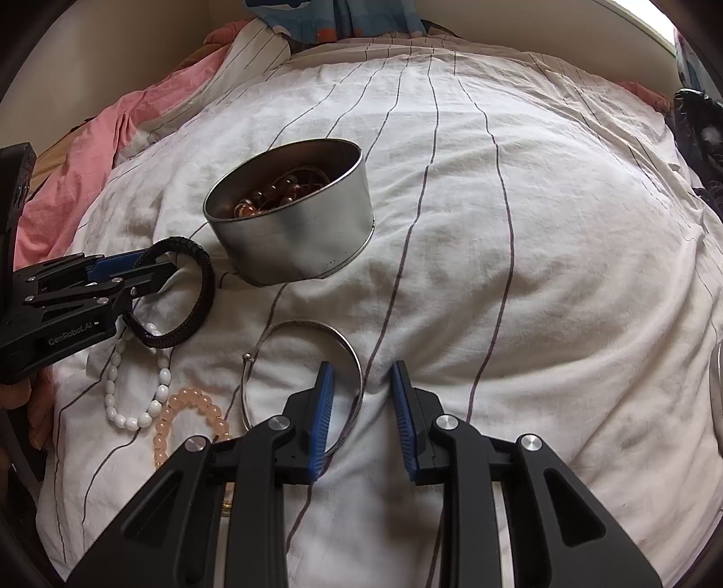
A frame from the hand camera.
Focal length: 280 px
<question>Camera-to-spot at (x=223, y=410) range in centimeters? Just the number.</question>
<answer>11.2</answer>
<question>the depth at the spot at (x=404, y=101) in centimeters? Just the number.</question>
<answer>30.9</answer>
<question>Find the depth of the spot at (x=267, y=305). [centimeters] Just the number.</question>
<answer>13.1</answer>
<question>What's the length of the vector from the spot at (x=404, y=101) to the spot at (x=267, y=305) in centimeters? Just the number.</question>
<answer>34.9</answer>
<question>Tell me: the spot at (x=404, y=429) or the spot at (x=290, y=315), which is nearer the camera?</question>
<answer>spot at (x=404, y=429)</answer>
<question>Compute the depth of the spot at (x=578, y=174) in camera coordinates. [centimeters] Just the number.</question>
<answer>16.5</answer>
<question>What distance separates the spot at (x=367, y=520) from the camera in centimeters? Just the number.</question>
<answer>8.3</answer>
